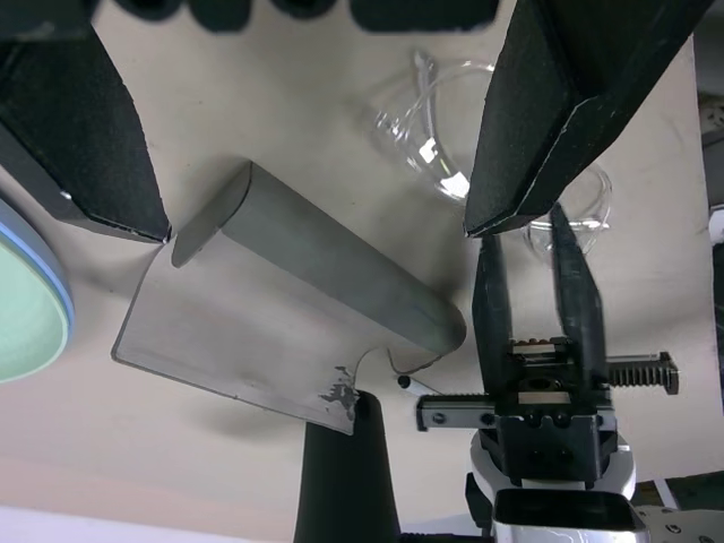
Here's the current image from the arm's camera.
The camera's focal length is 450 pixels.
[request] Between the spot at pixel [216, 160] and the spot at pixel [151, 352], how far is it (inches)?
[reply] 3.4 inches
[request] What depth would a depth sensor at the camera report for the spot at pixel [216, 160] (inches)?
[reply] 7.1 inches
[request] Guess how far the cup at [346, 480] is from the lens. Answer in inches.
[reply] 10.7 inches
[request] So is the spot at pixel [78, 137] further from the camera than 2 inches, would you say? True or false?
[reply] true
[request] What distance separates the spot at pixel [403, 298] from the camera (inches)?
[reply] 8.2 inches
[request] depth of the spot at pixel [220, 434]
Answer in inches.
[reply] 14.7 inches
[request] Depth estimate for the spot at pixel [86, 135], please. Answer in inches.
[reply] 2.9 inches
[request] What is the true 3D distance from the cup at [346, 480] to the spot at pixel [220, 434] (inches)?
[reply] 6.0 inches
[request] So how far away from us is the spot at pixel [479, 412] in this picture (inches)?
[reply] 7.1 inches
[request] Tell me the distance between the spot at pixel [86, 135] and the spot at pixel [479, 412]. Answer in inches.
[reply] 6.4 inches
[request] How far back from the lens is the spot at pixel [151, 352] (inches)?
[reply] 7.6 inches
